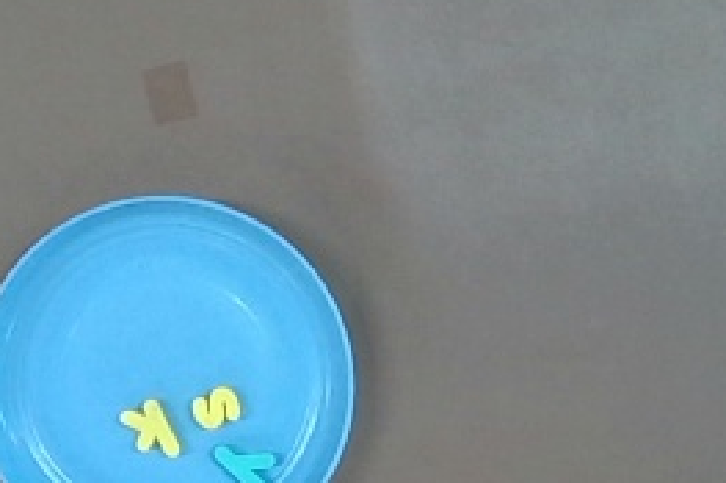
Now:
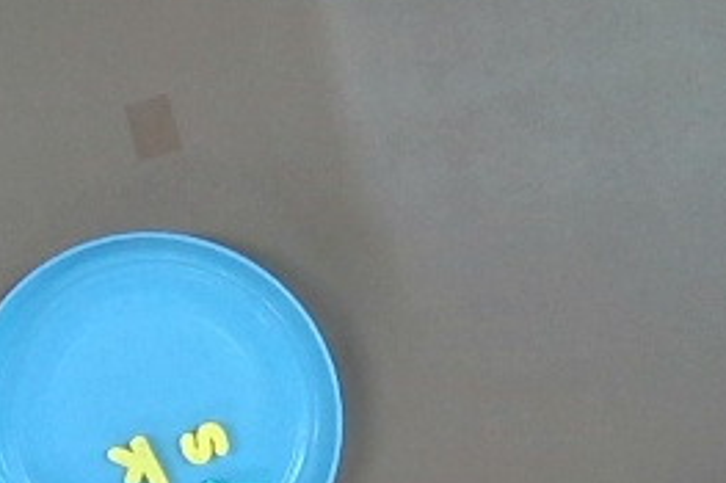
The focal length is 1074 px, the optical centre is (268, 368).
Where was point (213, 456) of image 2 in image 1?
[225, 421]
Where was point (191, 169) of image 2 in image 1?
[207, 135]
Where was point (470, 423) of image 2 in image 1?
[481, 392]
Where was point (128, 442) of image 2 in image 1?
[140, 406]
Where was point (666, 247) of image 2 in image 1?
[678, 219]
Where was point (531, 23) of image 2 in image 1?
out of view
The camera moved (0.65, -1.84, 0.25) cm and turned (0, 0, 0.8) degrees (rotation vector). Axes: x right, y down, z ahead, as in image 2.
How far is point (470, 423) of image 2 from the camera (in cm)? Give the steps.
Match in image 1: (481, 392)
Lens distortion: small
Corrected for the turn = (481, 392) rotated by (0, 0, -0.8) degrees = (481, 389)
Disparity in y = 389 − 423 = -34 px
Pixels from centre = 389 − 368 = 21 px
Depth = (focal length × move down − pixels from centre × move ahead) ÷ disparity = (1074 × (-1.84) − 21 × 0.25) ÷ (-34) = (-1976.16 − 5.25) ÷ (-34) = -1981.41 ÷ (-34) = 58.3 cm
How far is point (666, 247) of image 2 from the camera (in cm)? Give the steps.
Match in image 1: (678, 219)
Lens distortion: small
Corrected for the turn = (678, 219) rotated by (0, 0, -0.8) degrees = (676, 213)
Disparity in y = 213 − 247 = -34 px
Pixels from centre = 213 − 368 = -155 px
Depth = (focal length × move down − pixels from centre × move ahead) ÷ disparity = (1074 × (-1.84) − (-155) × 0.25) ÷ (-34) = (-1976.16 − (-38.75)) ÷ (-34) = -1937.41 ÷ (-34) = 57.0 cm
